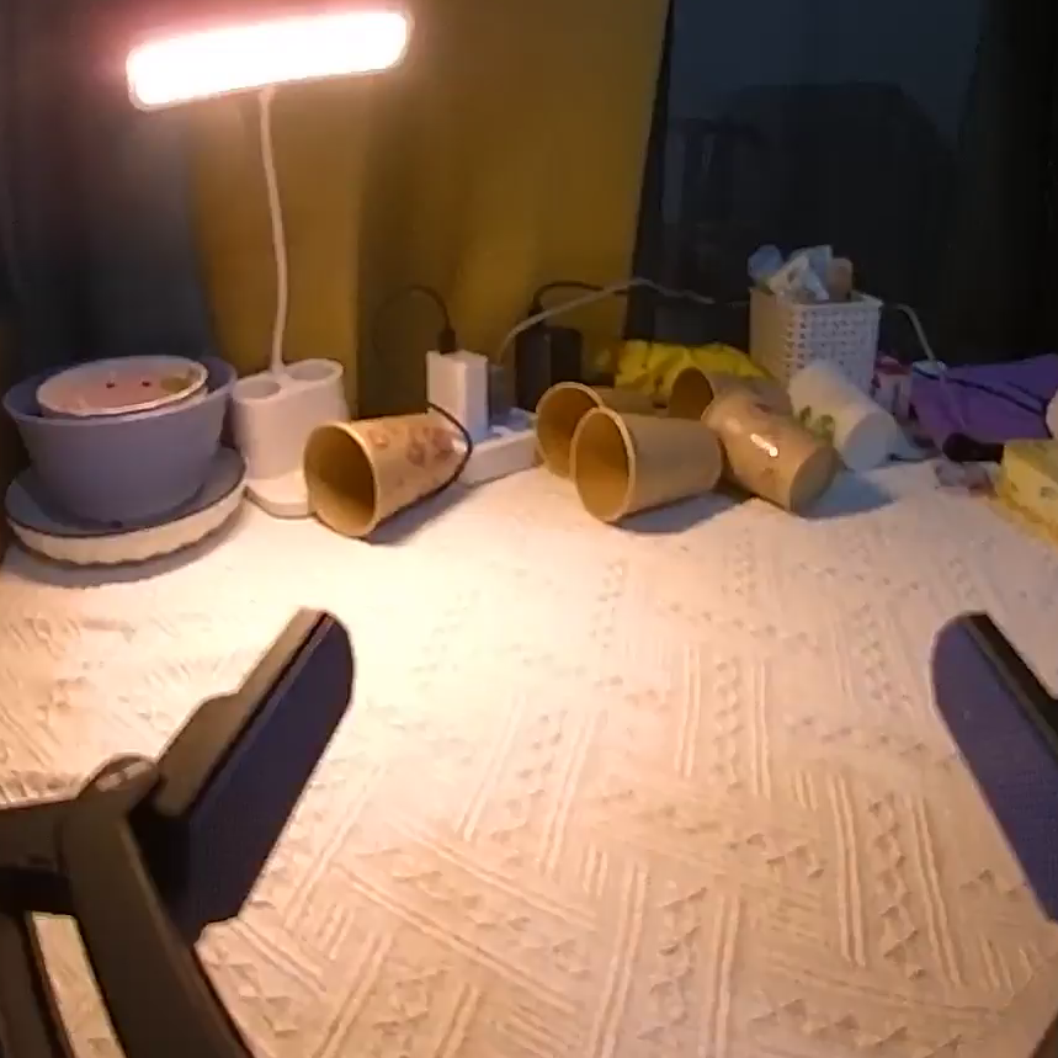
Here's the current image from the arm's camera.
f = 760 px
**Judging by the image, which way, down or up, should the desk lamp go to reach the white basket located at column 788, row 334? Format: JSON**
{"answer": "down"}

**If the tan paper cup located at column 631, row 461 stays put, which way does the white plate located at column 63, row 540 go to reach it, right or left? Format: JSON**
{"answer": "right"}

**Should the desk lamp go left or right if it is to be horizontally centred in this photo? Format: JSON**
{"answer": "right"}

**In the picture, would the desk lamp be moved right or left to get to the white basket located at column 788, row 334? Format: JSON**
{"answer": "right"}

